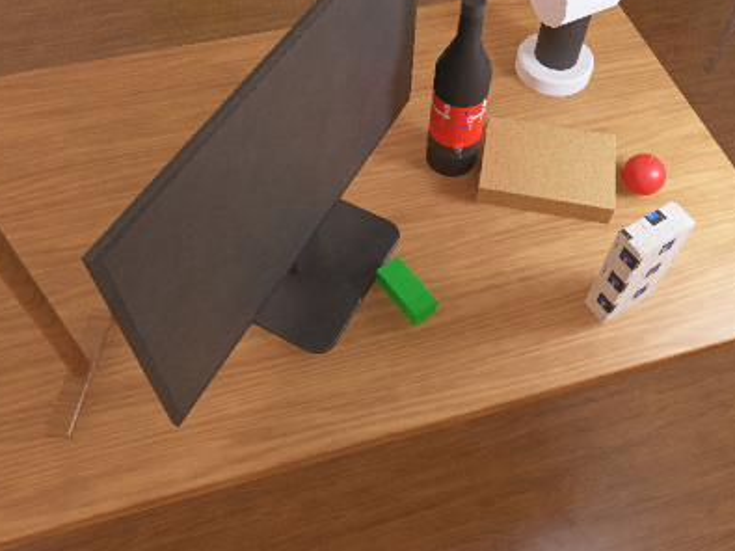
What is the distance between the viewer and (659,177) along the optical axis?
3.467 feet

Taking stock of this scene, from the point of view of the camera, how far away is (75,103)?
1184 millimetres

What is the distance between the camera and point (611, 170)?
107.6 cm

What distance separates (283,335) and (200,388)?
0.492ft

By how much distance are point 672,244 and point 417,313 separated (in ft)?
1.040

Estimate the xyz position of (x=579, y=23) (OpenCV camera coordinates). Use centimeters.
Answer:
(32.0, -37.8, 109.6)

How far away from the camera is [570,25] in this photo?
1097mm

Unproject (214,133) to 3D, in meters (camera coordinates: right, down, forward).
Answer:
(-0.126, -0.120, 0.632)

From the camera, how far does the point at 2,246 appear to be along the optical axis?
27.89 inches

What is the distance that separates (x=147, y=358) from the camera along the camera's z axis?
2.337ft

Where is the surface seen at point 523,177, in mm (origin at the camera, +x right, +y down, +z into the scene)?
(224, -140, 1068)

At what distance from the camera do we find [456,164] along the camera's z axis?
1090 mm

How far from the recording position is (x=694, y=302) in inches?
39.86

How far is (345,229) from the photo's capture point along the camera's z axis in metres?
1.056
